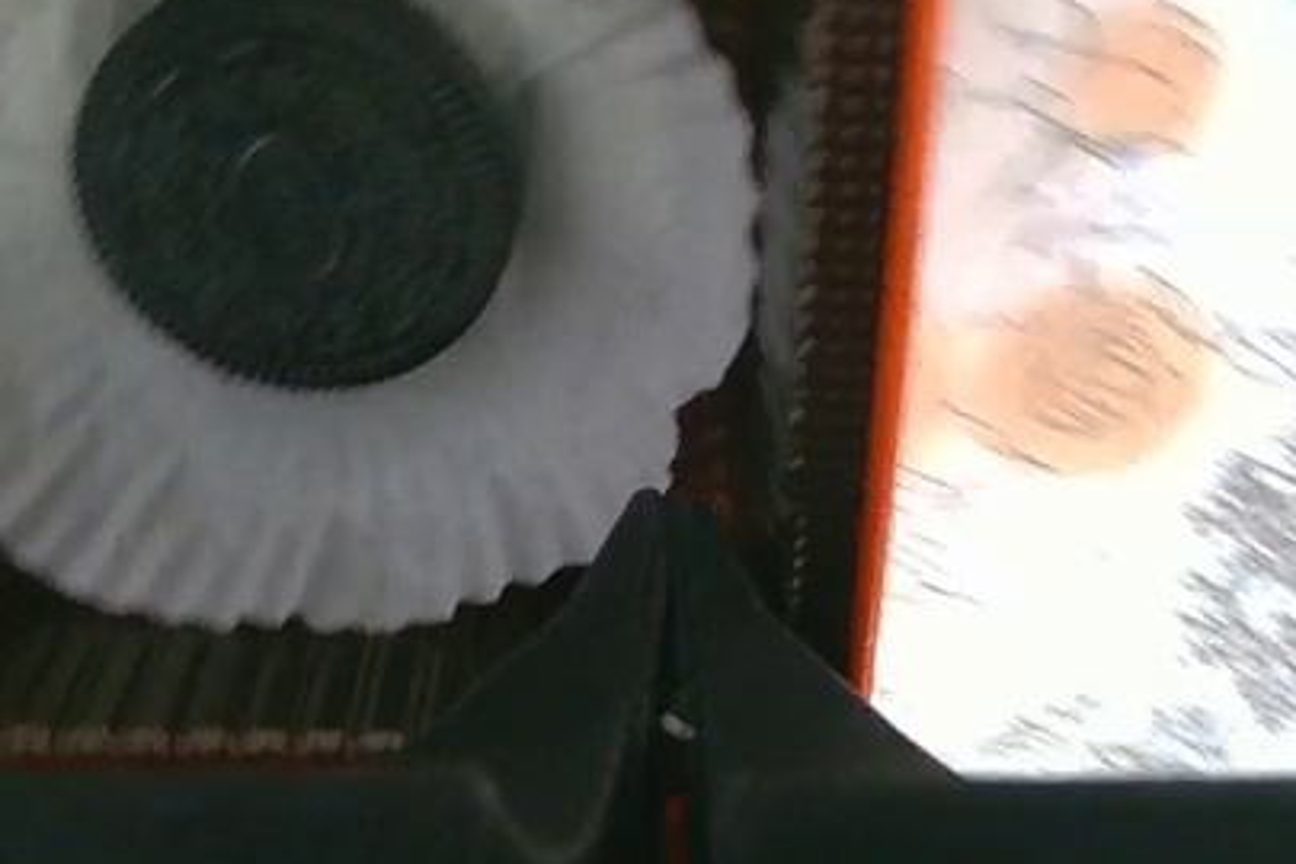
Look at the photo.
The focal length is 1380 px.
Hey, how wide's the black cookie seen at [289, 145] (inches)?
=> ~1.7 inches
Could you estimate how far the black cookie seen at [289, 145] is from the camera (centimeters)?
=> ~13.6 centimeters
